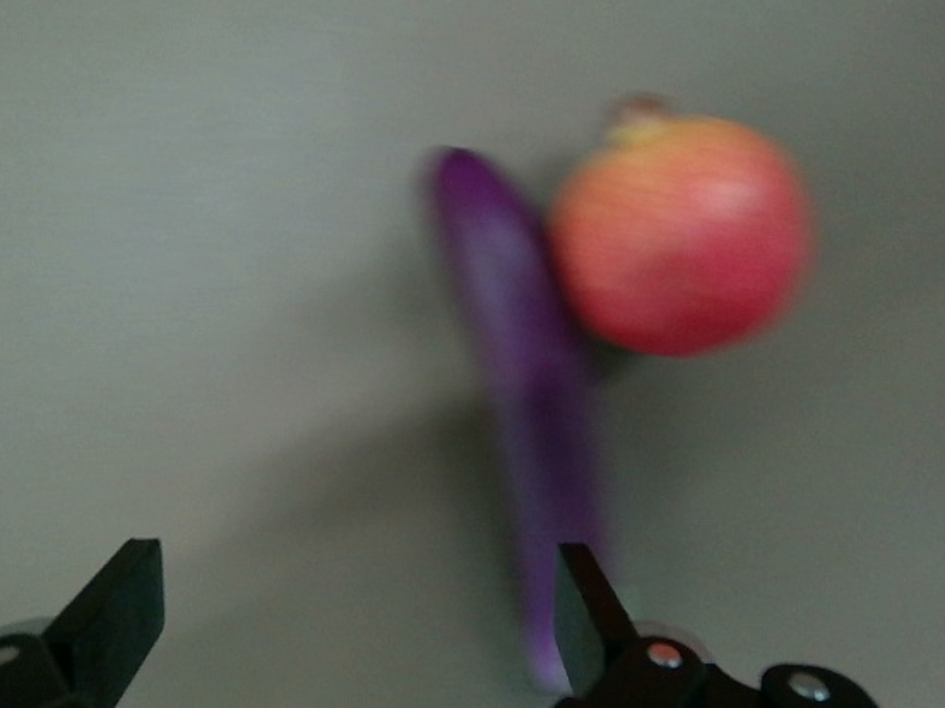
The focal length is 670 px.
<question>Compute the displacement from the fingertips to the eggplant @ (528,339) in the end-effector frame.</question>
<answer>It needs 5.2 cm right, 4.5 cm up and 6.2 cm forward.</answer>
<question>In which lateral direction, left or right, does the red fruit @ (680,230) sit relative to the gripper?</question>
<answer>It's right for the red fruit @ (680,230).</answer>
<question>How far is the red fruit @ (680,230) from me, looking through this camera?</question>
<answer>Depth: 19.1 cm.</answer>
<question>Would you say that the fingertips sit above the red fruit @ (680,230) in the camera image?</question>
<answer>No.</answer>
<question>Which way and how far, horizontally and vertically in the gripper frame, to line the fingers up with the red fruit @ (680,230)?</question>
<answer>To center the red fruit @ (680,230) on the tool axis, the gripper moves 9.1 cm right and 8.1 cm up.</answer>
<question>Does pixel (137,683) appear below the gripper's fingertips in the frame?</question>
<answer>Yes.</answer>
